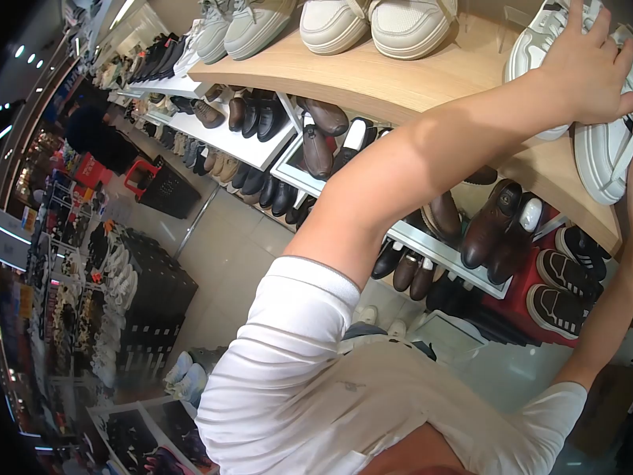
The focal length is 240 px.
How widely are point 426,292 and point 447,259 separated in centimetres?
51.3

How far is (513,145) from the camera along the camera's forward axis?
13.7cm

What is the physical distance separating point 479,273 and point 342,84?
58.5cm

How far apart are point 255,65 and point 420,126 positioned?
12.05 inches

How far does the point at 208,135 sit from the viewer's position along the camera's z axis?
1002 millimetres

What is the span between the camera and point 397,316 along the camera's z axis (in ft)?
4.258

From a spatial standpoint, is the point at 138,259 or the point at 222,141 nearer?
the point at 222,141

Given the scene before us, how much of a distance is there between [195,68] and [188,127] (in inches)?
32.47

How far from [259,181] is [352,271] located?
3.655ft

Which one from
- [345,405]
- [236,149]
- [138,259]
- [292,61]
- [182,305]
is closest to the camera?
[345,405]

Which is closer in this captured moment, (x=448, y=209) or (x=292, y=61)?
(x=292, y=61)

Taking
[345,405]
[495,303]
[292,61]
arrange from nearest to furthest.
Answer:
[345,405]
[292,61]
[495,303]

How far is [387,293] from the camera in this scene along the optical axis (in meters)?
1.386

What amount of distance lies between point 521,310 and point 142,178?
2471mm

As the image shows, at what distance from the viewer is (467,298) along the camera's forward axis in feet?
3.072

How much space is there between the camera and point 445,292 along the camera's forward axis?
100.5cm

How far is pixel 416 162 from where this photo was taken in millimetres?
154

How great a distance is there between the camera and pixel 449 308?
971 mm

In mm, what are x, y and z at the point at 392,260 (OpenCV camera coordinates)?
(363, 109, 1124)

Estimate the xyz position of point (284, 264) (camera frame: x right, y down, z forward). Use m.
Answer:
(-0.026, 0.021, 0.195)

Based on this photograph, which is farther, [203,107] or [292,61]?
[203,107]

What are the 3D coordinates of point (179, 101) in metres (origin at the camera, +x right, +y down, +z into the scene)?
(-0.781, -0.748, 1.051)

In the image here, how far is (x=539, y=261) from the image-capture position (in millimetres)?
440
